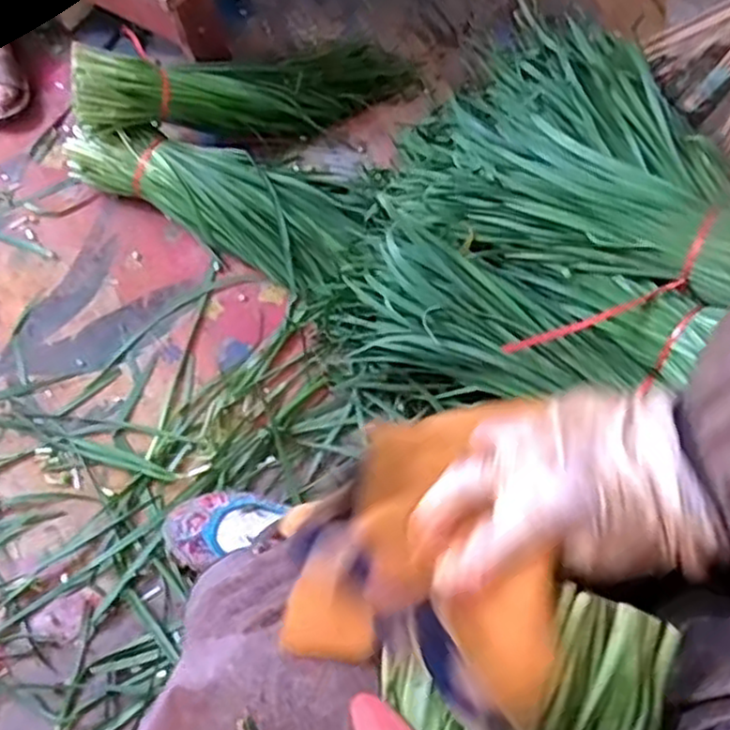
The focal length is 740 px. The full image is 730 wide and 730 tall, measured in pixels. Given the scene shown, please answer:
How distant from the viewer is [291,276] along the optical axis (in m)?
0.921

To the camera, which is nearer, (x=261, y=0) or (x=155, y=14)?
(x=155, y=14)

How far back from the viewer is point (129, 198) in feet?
3.349

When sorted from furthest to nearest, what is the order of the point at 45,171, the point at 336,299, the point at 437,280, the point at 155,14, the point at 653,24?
the point at 653,24 > the point at 45,171 > the point at 155,14 > the point at 336,299 > the point at 437,280

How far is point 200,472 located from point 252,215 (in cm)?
32.5

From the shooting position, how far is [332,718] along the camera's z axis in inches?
15.28

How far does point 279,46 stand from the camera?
1.144m

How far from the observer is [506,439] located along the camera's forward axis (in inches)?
13.22

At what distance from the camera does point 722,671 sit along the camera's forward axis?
324mm

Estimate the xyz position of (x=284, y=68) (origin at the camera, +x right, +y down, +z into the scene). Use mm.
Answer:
(-111, -409, 1019)

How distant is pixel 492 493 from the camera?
32.2 centimetres

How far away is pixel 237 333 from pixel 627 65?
0.565m

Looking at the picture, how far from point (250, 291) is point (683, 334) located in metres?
0.526

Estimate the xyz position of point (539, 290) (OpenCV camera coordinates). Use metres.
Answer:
(0.184, -0.079, 0.779)

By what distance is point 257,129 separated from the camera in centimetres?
101.5

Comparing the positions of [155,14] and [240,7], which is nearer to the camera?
[155,14]

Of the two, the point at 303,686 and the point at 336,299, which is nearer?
the point at 303,686

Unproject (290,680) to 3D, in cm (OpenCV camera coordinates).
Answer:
(-4.0, 17.1, 40.0)

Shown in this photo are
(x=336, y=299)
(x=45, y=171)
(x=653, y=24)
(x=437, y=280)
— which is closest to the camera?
(x=437, y=280)

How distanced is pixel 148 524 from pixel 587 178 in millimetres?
618

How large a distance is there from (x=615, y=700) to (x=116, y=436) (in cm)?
71.5

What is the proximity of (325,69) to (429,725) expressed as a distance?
0.938 metres

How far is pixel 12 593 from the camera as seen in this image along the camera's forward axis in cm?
82.0
